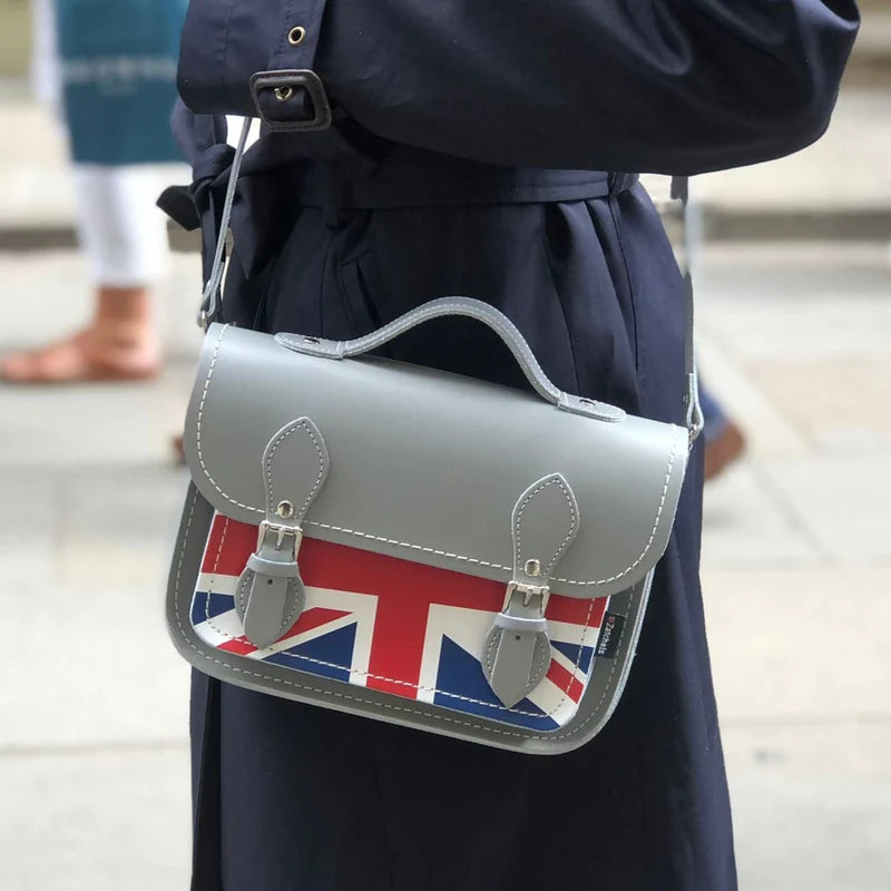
Prompt: the depth at the grey leather satchel bag? (in m)
Response: The grey leather satchel bag sits about 1.22 metres away.

Prompt: From the camera, how far is the bag front flap? (in m)
Response: Around 1.21 metres.

Prompt: With the surface at 579,51 as zero, what's the depth of the surface at 338,741? (in m)
Response: Looks like 0.19 metres.

